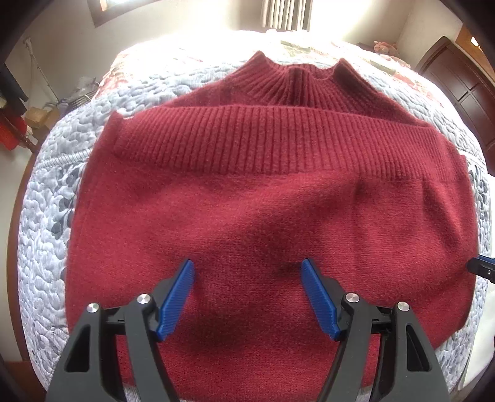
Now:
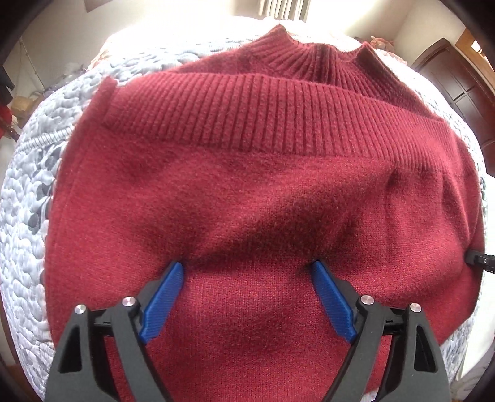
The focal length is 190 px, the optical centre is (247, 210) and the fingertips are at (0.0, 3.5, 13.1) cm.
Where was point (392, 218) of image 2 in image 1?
[360, 227]
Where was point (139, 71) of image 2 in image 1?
[142, 102]
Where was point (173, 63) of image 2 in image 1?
[170, 94]
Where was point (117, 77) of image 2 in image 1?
[124, 106]
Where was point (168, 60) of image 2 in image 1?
[165, 91]
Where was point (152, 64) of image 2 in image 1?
[152, 95]
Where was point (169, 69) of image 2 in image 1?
[165, 102]
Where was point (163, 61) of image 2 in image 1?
[162, 93]
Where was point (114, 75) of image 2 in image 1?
[121, 104]
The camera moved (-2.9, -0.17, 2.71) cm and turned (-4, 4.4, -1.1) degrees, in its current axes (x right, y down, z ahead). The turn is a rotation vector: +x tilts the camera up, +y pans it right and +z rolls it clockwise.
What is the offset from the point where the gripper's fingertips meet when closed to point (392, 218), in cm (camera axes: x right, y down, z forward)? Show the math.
Same point in image 1: (360, 227)
Lens distortion: too large to triangulate
Depth by eye ≈ 10.9 cm
Right of the camera ≈ 10.6 cm
Down from the camera ≈ 0.6 cm
Offset = (right, down, depth) − fingertips = (10.6, 0.6, 10.9) − (0.0, 3.5, 13.1) = (10.6, -2.9, -2.2) cm
Between the fingers? no
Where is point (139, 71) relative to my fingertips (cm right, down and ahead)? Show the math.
Same point in image 1: (142, 102)
Lens distortion: too large to triangulate
Depth by eye ≈ 14.2 cm
Right of the camera ≈ -12.0 cm
Down from the camera ≈ -15.4 cm
Offset = (right, down, depth) − fingertips = (-12.0, -15.4, 14.2) − (0.0, 3.5, 13.1) = (-12.0, -18.9, 1.1) cm
Between the fingers? no
